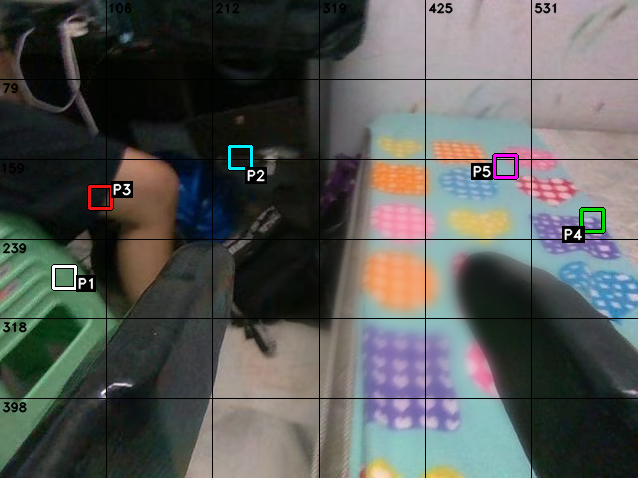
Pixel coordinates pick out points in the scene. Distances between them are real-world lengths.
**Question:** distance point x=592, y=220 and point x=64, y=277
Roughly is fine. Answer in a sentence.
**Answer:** That's roughly 1005mm.

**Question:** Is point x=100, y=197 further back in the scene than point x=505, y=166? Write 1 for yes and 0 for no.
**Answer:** 0

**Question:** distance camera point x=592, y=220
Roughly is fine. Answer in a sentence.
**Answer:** It's about 802mm away.

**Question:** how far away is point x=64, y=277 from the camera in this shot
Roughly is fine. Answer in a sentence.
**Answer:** The depth is 711mm.

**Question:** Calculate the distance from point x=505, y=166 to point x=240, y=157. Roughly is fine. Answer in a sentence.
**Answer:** It's about 664mm.

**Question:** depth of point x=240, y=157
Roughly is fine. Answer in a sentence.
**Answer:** It's 1047mm away.

